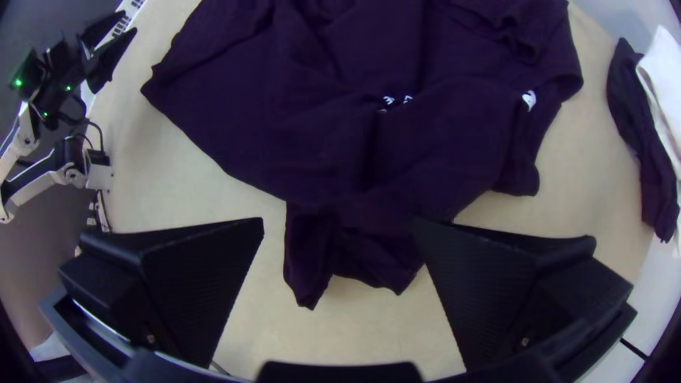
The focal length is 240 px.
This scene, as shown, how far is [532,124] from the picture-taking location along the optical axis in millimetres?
183

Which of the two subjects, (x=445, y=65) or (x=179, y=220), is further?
(x=179, y=220)

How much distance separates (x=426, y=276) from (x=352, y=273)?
0.070 metres

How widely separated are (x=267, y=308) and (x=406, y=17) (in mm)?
332

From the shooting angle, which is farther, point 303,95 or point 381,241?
point 303,95

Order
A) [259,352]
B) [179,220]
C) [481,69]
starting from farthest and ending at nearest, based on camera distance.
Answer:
[179,220] → [259,352] → [481,69]

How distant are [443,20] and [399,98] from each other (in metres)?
0.111

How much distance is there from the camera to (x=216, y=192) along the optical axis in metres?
0.255

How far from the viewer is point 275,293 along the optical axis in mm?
227

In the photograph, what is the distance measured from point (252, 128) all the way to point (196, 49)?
0.181 meters

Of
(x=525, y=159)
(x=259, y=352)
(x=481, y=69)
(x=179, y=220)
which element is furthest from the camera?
(x=179, y=220)

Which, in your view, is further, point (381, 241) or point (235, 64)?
point (235, 64)

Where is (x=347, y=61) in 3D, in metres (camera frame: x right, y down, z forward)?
(0.006, -0.096, 0.218)

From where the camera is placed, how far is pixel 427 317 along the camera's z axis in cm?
19.2

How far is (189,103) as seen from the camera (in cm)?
27.4

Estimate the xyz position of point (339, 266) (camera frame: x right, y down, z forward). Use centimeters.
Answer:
(-0.1, 8.8, 19.4)

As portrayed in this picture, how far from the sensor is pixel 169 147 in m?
0.283

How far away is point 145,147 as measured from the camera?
0.980ft

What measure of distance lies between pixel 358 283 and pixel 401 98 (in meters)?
0.173

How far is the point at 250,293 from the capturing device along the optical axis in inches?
9.18

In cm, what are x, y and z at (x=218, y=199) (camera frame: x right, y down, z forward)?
(-14.1, 4.3, 25.3)

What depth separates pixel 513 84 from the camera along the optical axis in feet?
0.614

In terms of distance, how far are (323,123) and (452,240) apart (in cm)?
13.9
